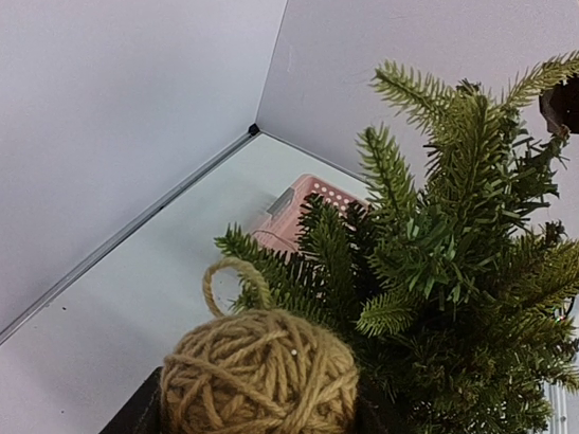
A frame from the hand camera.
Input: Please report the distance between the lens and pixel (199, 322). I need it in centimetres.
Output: It's roughly 45.5 centimetres from the lens.
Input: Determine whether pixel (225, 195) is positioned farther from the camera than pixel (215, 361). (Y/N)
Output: Y
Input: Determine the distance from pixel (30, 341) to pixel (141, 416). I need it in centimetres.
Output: They're about 41.7 centimetres apart.
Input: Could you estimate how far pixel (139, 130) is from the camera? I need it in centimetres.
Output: Roughly 47.4 centimetres.
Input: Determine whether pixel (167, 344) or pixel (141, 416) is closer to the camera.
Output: It looks like pixel (141, 416) is nearer.
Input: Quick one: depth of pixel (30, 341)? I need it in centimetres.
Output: The depth is 34.7 centimetres.
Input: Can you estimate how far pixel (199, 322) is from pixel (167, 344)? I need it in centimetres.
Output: I get 5.5 centimetres.
